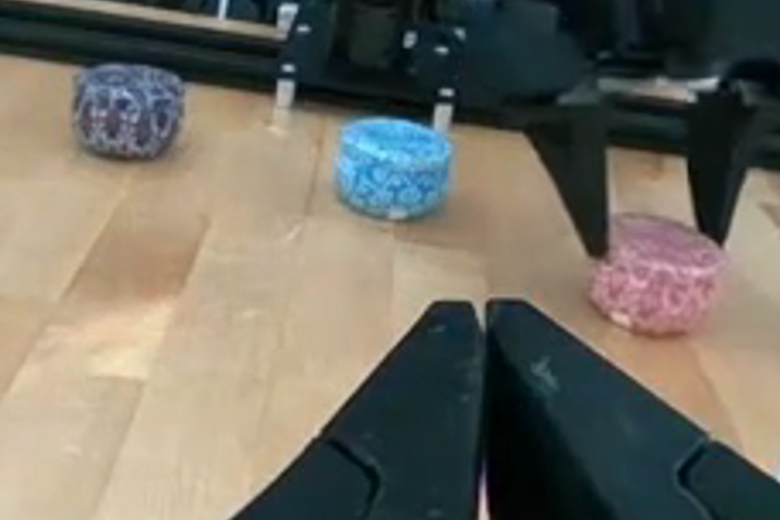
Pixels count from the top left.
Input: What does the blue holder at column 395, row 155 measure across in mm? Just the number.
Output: 61
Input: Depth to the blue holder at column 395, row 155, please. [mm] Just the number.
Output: 593
